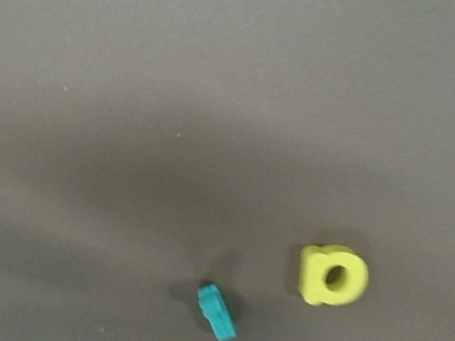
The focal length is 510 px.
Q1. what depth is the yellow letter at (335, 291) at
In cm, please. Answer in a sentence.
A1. The distance from the camera to the yellow letter at (335, 291) is 20.7 cm.

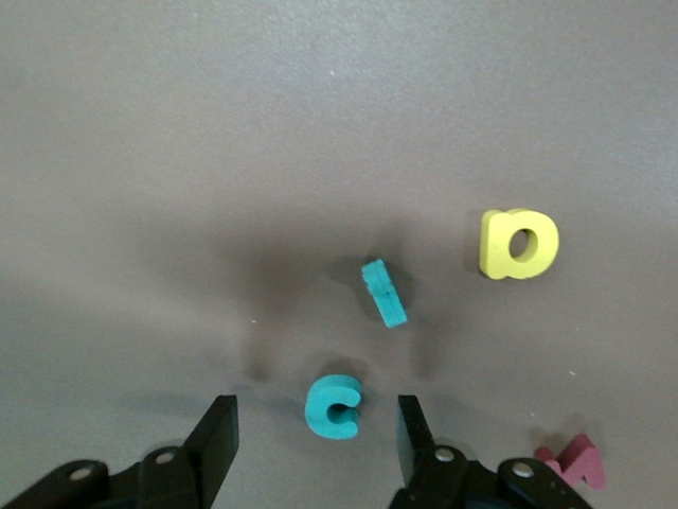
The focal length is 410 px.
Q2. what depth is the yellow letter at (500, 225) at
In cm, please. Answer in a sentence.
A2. The distance from the camera to the yellow letter at (500, 225) is 13.9 cm.

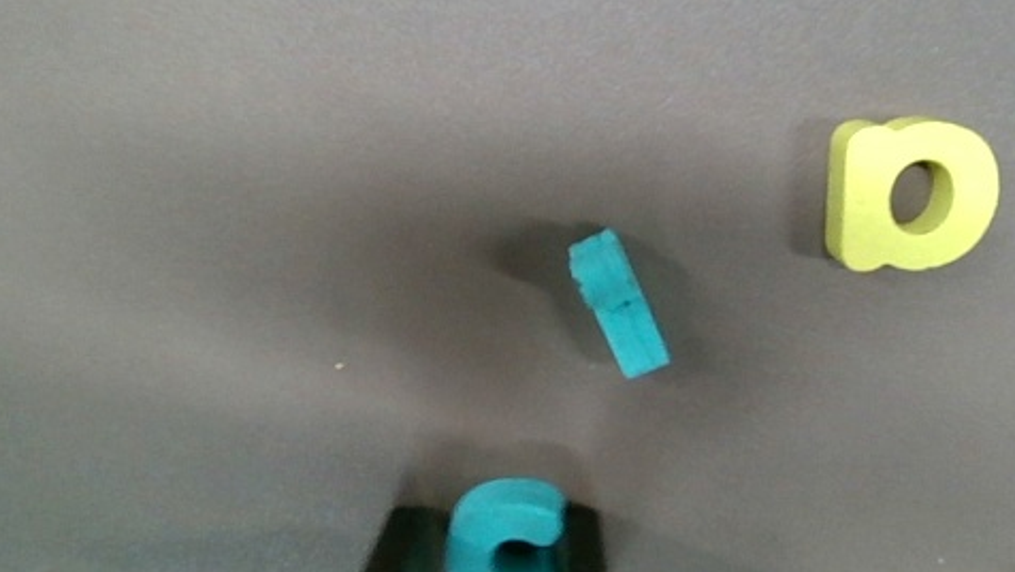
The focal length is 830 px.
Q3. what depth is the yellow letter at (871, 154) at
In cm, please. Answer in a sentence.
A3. The distance from the camera to the yellow letter at (871, 154) is 12.7 cm.

